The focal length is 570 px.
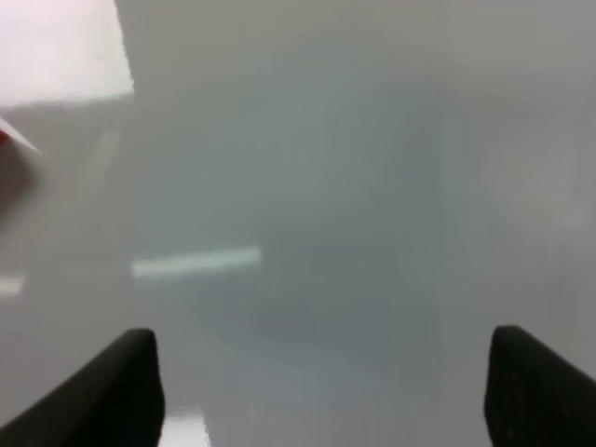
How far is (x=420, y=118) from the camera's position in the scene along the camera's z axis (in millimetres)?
300

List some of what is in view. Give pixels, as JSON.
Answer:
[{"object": "red cube", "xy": [3, 137]}]
